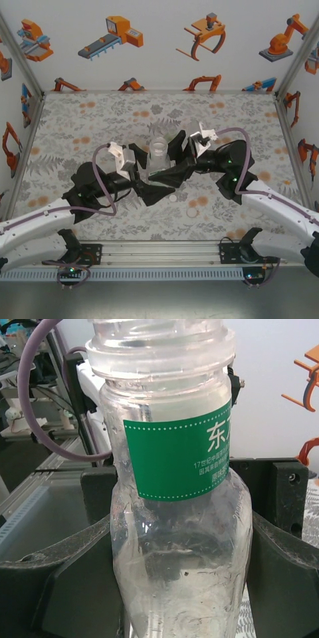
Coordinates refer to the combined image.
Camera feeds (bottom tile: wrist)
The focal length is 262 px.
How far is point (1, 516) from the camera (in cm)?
74.0
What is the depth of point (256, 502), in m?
0.168
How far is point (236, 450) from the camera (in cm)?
78.7
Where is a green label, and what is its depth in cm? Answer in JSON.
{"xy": [174, 455], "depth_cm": 8.3}
